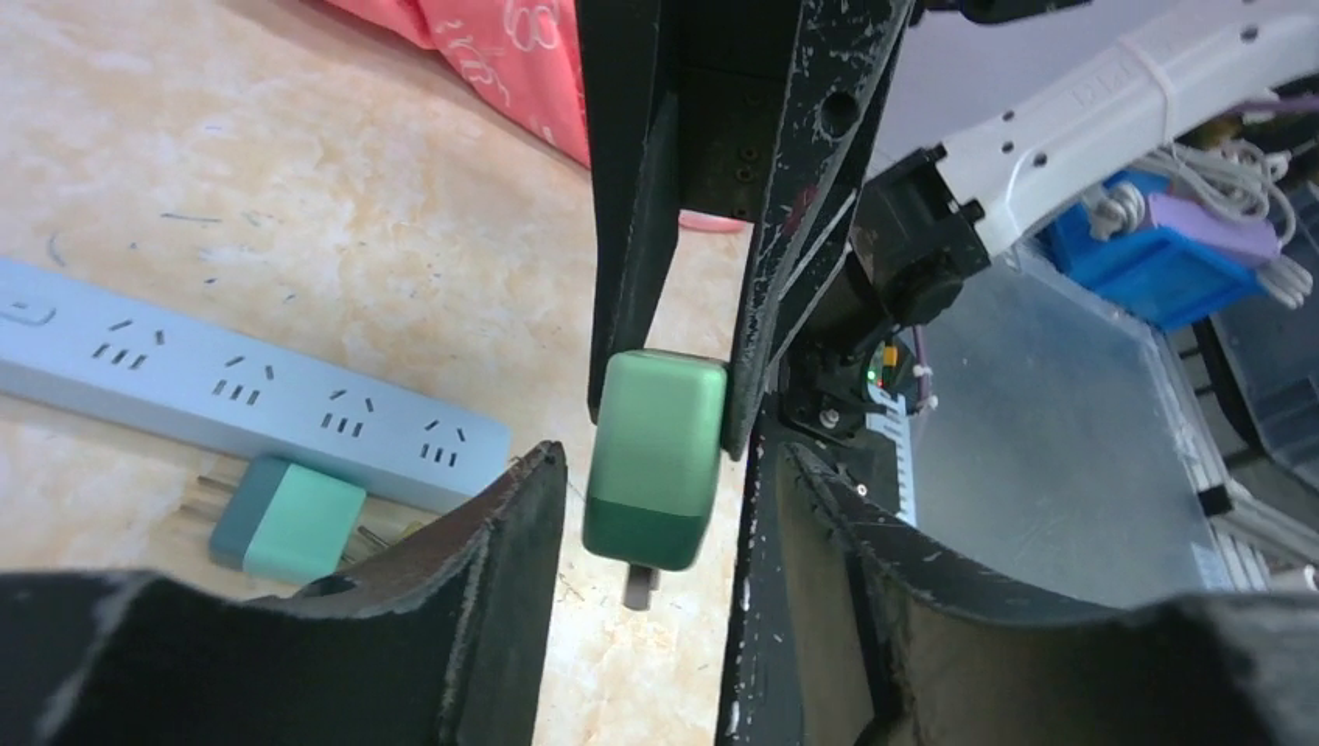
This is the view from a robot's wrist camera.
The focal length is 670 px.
the teal two-prong plug at (286, 524) span across: 45mm
viewer distance to the teal two-prong plug at (286, 524): 261mm
